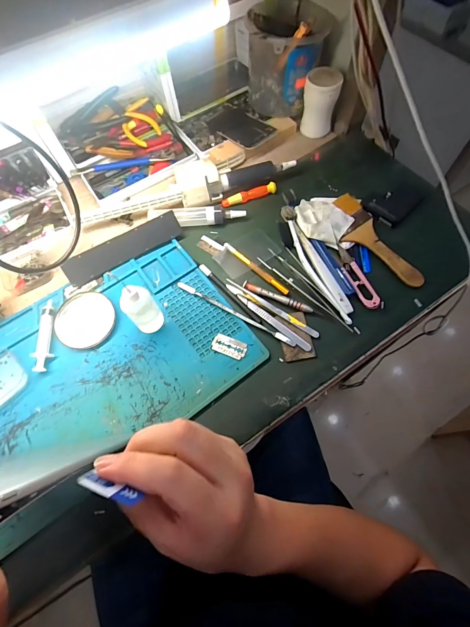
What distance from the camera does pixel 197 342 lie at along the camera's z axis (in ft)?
1.271

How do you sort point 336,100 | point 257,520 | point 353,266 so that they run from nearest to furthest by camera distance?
1. point 257,520
2. point 353,266
3. point 336,100

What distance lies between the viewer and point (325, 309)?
1.287 feet

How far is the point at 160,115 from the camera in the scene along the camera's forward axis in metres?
0.545

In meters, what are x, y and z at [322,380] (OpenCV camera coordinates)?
(0.101, 0.078, 0.361)

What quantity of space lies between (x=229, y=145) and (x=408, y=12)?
85.2cm

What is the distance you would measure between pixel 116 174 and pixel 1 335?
0.303 m

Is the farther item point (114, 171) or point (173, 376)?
point (114, 171)

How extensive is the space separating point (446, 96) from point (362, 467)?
44.40 inches

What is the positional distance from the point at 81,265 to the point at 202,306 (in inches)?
6.83

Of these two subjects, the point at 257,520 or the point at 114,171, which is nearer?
the point at 257,520

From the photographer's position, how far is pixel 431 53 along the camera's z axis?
887mm

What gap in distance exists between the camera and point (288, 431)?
58.8 cm

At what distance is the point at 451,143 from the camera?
0.968m

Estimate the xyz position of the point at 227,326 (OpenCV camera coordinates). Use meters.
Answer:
(-0.009, 0.016, 0.394)

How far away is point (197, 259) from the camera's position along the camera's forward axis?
1.425 feet

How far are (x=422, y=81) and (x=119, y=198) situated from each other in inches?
38.97

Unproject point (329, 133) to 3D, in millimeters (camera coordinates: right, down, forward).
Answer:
(163, -310, 541)

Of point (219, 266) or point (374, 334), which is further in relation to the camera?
point (219, 266)

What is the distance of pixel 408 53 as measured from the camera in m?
0.924

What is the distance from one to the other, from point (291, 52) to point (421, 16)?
0.754 m

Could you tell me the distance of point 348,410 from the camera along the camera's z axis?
1089mm

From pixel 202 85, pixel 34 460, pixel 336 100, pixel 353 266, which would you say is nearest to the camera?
pixel 34 460
